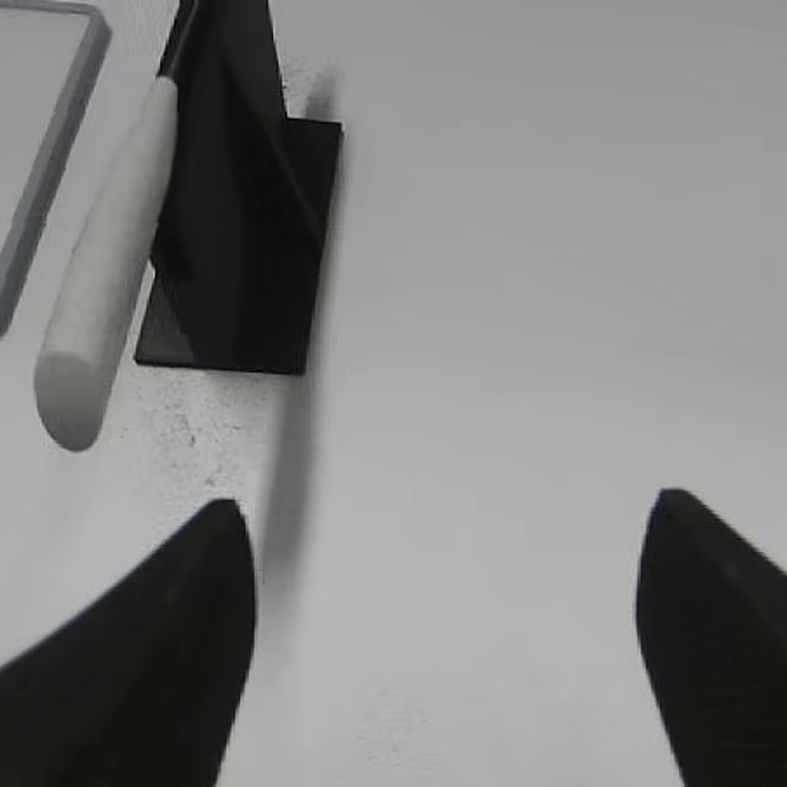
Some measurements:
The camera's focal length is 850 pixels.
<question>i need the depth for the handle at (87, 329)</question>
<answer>It's roughly 23.7 centimetres from the lens.</answer>
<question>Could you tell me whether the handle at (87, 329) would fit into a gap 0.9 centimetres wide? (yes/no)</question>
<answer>no</answer>
